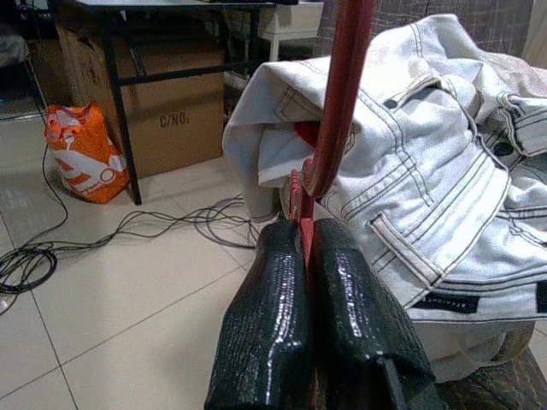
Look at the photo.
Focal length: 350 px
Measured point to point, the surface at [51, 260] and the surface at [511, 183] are 115.4 cm apart.
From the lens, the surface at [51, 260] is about 102.7 cm away.
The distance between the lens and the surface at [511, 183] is 27.0 cm.
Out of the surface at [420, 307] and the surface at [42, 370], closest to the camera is the surface at [420, 307].
